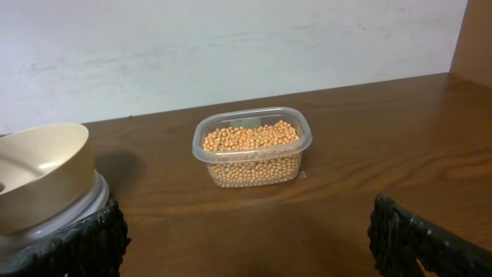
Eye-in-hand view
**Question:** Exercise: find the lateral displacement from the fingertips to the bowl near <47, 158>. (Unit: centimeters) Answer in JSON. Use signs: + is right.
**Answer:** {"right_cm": -29.9}

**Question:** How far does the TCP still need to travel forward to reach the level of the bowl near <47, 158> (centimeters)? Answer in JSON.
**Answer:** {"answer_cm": 25.3}

